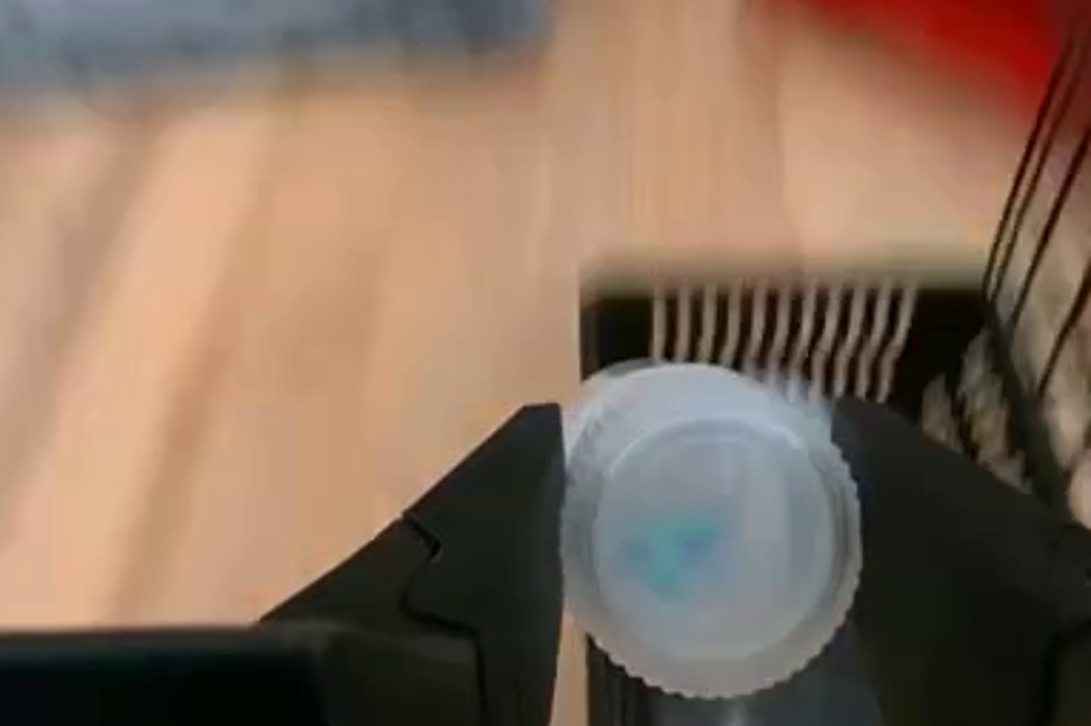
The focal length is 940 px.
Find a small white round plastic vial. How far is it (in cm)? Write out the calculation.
Pixel: (712, 533)
Edge pixels: (709, 367), (709, 695)
Apparent span = 695 - 367 = 328 px
Physical span ≈ 3.6 cm
Depth = focal length · physical span / apparent span = 940 · 3.6 / 328 = 10.3 cm
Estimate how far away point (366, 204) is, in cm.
33.6
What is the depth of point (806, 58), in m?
0.38
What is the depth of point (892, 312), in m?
0.26
